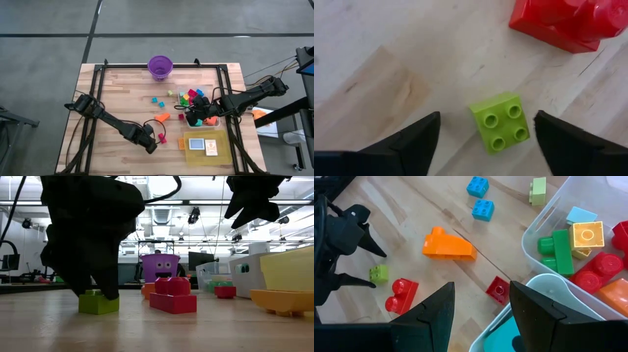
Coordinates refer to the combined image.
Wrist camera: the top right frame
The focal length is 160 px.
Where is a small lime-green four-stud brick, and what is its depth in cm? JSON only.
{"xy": [501, 121], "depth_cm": 10.0}
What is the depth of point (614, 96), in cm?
14.2
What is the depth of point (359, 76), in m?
0.099
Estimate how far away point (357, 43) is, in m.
0.096
